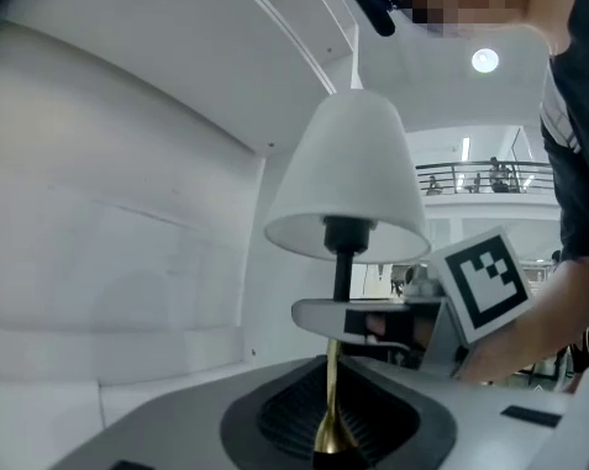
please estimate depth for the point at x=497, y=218 2135 millimeters
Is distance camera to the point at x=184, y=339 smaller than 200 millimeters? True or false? false
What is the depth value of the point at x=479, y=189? 2737 millimeters
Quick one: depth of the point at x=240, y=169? 432 millimeters
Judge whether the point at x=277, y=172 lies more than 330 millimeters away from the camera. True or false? true
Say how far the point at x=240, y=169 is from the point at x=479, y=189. 4613 millimeters
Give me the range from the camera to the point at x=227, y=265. 389 millimeters
